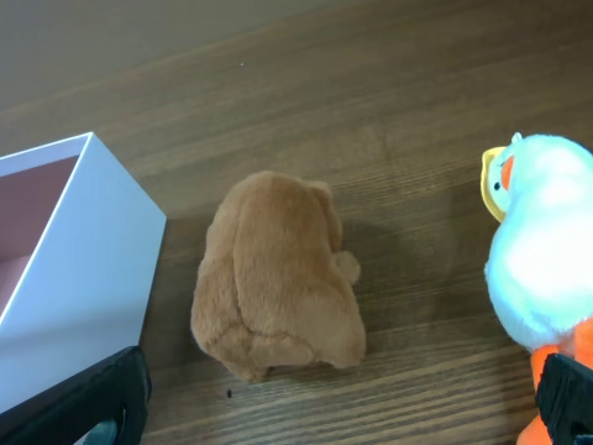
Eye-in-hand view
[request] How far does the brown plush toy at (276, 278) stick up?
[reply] 9.0 cm
